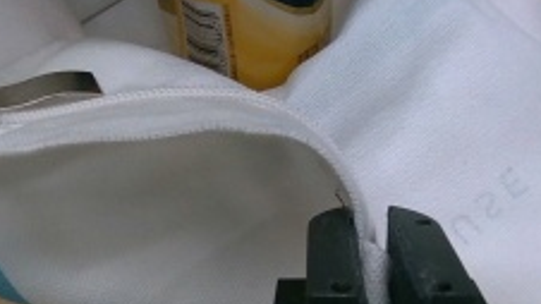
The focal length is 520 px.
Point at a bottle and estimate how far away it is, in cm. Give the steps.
Location: (245, 1)
Opposite edges: (166, 13), (331, 13)
Apparent size = 331 - 166 = 165 px
Physical size ≈ 5.3 cm
Distance from the camera = focal length · physical size / apparent size = 520 · 5.3 / 165 = 16.7 cm
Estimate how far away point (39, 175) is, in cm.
8.9
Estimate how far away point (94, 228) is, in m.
0.10
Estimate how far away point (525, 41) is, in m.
0.17
